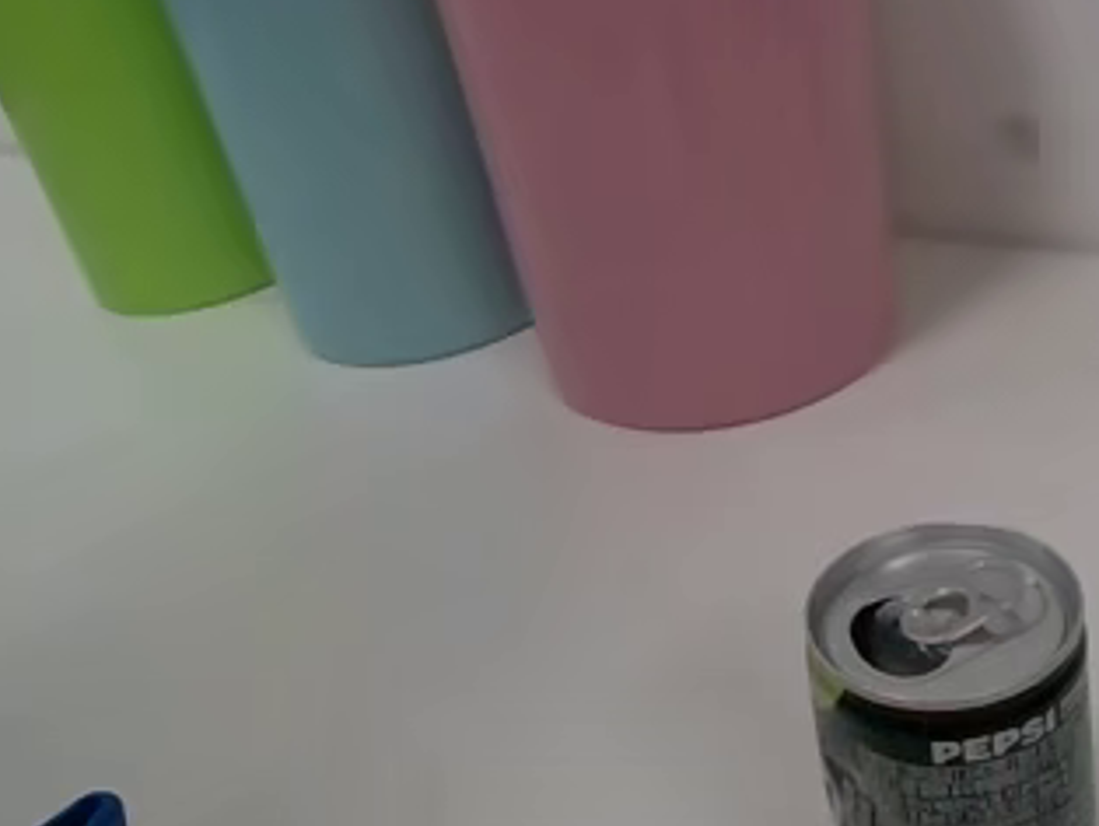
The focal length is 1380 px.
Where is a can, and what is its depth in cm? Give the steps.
Pixel: (953, 785)
Edge pixels: (827, 792), (1093, 778)
Apparent size = sqrt((1093 - 827)^2 + (792 - 778)^2) = 266 px
Real size: about 5.1 cm
Distance from the camera = focal length * real size / apparent size = 1380 * 5.1 / 266 = 26.5 cm
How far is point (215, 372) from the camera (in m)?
0.655
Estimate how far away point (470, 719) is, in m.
0.411
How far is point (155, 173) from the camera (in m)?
0.681
